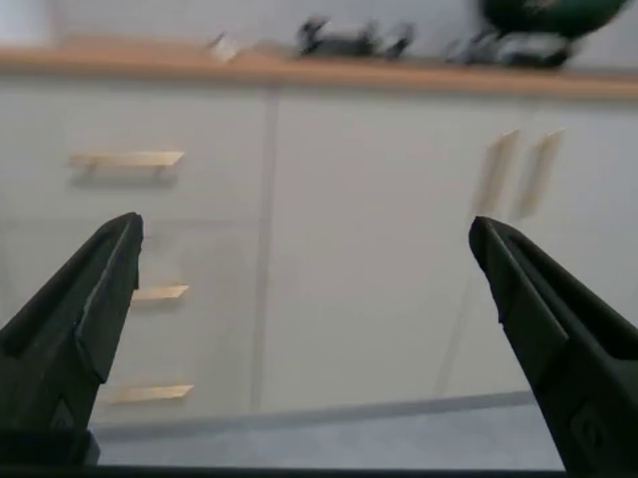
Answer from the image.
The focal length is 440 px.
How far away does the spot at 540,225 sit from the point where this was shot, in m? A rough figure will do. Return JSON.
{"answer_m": 0.93}
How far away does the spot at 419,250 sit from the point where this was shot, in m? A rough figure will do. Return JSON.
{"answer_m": 0.90}
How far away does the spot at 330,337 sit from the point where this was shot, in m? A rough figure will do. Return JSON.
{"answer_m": 0.96}
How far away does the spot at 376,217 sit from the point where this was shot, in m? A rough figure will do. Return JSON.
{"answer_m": 0.83}
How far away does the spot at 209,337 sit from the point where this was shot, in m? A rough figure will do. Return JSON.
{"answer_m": 0.84}
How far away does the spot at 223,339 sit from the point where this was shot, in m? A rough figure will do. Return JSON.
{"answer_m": 0.86}
